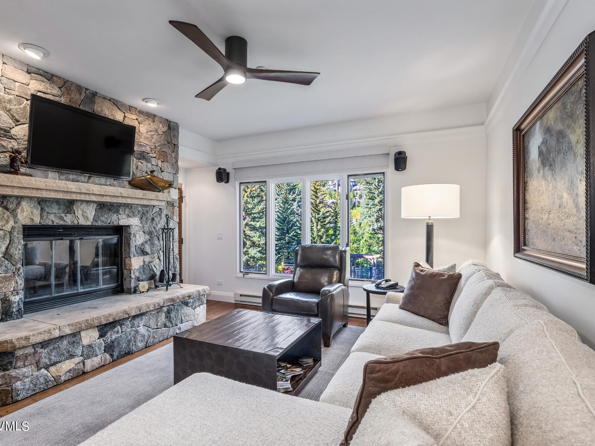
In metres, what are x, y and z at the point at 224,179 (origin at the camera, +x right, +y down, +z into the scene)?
(-1.13, -0.68, 5.05)

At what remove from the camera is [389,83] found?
3.15m

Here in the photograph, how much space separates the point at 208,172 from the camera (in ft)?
17.4

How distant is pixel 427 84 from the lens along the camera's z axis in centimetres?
319

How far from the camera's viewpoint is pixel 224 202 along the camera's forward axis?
518 centimetres

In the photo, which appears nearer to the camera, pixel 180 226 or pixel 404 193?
pixel 404 193

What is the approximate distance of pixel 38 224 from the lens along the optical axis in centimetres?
273

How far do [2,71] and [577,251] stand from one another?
3860 mm

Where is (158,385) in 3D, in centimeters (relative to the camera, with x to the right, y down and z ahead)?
(-103, 120, 240)

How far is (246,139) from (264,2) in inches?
120

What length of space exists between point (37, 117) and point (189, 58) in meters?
1.36

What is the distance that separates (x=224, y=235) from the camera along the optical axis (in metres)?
5.17

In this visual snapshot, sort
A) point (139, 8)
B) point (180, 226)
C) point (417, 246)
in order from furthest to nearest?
point (180, 226) > point (417, 246) > point (139, 8)

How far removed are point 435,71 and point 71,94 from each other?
331 cm

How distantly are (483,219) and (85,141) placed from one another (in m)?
4.21

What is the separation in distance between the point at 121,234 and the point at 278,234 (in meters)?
2.14

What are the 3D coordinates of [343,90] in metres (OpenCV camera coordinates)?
(0.45, -1.33, 3.29)

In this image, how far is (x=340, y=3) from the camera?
1999 millimetres

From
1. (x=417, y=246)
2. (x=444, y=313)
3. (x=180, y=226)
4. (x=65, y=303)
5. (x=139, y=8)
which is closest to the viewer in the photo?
(x=139, y=8)

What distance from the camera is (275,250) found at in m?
4.92

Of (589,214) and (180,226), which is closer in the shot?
(589,214)

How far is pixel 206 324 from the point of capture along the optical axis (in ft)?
8.10

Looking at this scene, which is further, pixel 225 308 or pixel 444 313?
pixel 225 308
